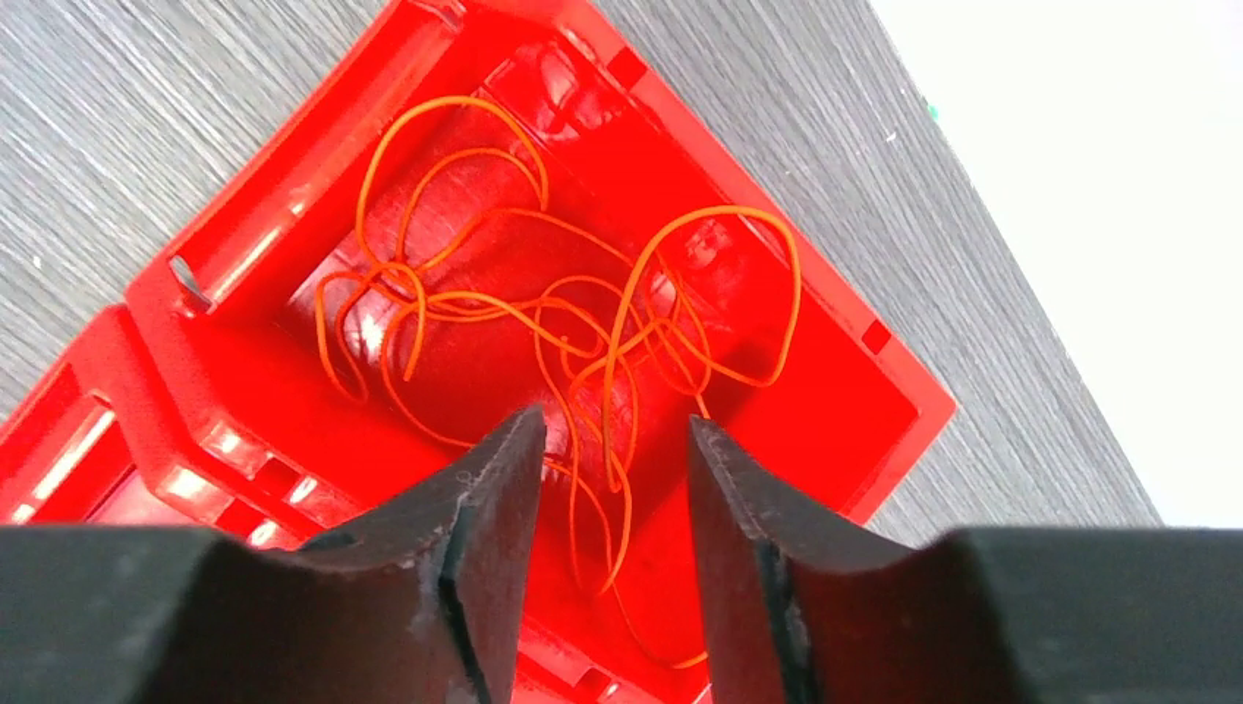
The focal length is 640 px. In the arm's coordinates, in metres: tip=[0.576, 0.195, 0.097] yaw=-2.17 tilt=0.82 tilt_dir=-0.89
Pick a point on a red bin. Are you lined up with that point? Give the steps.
Red bin: at (280, 160)
Where the gripper would land, going straight down: (555, 381)
Gap right in the image ≈ -0.074 m
Gap up in the image ≈ 0.063 m
Image right, in the arm's axes = (cos(yaw), sin(yaw)) = (cos(-2.17), sin(-2.17)) = (-0.564, -0.826)
Image up, in the arm's axes = (-sin(yaw), cos(yaw)) = (0.826, -0.564)
Move = gap right * image right + gap up * image up = -0.074 * (-0.564, -0.826) + 0.063 * (0.826, -0.564) = (0.094, 0.026) m
New position = tip + move = (0.576, 0.195) + (0.094, 0.026) = (0.670, 0.221) m
Distance to move = sqrt(0.094^2 + 0.026^2) = 0.098 m
Lined up (within 0.02 m)? 0.098 >= 0.02, so no
